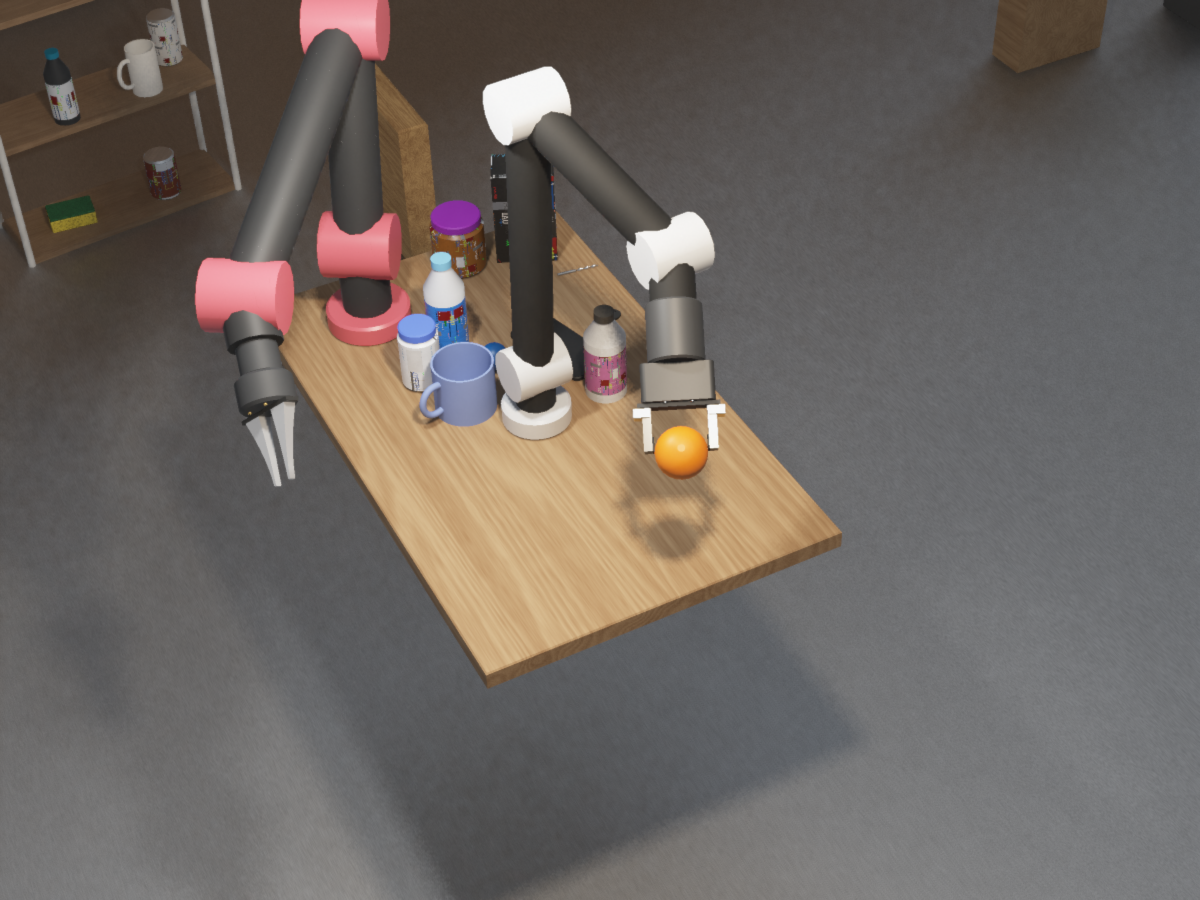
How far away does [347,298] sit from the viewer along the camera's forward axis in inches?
114.08

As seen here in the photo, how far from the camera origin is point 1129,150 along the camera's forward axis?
4.697 meters

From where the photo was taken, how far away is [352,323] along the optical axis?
2.902 meters

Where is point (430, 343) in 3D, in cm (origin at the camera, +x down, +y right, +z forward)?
(-15.5, -24.7, 277.6)

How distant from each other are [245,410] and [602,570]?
1.693 ft

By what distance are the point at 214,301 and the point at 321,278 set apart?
189.1cm

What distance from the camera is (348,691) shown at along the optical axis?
345.9 centimetres

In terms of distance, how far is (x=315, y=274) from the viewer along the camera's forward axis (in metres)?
4.401

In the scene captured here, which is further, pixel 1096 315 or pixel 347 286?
pixel 1096 315

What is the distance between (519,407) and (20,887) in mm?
1225

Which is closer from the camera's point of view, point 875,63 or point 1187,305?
point 1187,305

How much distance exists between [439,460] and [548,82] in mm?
605

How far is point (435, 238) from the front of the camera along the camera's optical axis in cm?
299.6

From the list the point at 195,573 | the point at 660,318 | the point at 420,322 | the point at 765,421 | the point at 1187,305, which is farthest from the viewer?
the point at 1187,305

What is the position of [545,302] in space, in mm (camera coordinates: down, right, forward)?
(-201, -74, 2603)

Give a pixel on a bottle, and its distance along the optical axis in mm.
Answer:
(446, 301), 2809 mm

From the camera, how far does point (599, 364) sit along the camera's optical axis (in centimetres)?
275.4

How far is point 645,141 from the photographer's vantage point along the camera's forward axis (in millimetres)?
4781
